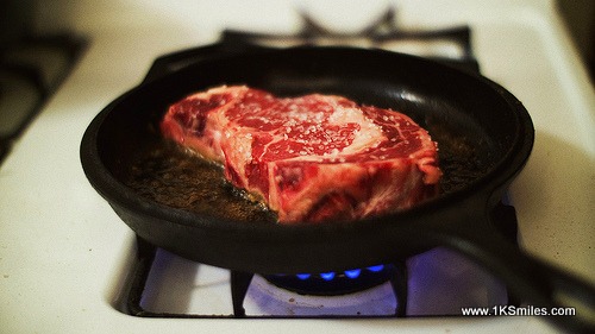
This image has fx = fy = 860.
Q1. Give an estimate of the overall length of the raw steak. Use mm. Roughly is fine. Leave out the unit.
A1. 155

